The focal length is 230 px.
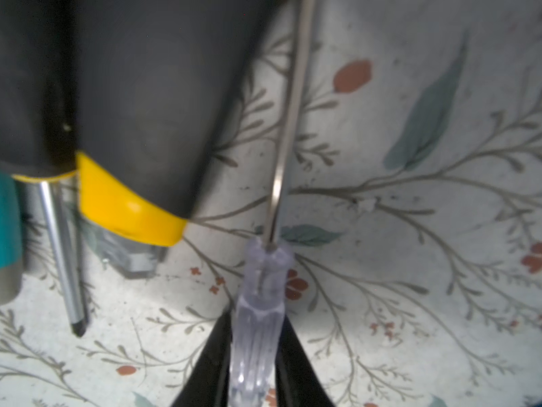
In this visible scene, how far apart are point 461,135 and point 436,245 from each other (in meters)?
0.035

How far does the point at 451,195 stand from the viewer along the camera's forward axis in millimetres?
74

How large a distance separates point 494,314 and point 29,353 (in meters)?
0.204

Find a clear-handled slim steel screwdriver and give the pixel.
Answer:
(259, 317)

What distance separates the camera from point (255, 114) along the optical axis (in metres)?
0.060

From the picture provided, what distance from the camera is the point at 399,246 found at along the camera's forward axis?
81 millimetres

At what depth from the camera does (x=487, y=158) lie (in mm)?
69

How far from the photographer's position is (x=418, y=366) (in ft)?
0.366

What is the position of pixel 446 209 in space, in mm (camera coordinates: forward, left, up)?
(76, -54, -2)

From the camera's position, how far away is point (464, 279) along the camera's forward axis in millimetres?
89

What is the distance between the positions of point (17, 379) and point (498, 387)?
240 millimetres

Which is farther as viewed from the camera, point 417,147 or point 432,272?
point 432,272

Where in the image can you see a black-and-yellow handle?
(130, 201)

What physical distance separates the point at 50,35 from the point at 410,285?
121 millimetres

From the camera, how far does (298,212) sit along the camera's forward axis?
7.4 centimetres

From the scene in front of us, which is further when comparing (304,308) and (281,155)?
(304,308)

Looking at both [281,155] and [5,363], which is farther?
[5,363]

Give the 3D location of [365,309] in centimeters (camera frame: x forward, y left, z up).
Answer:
(9.4, -3.7, -3.9)

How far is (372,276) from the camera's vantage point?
0.087m
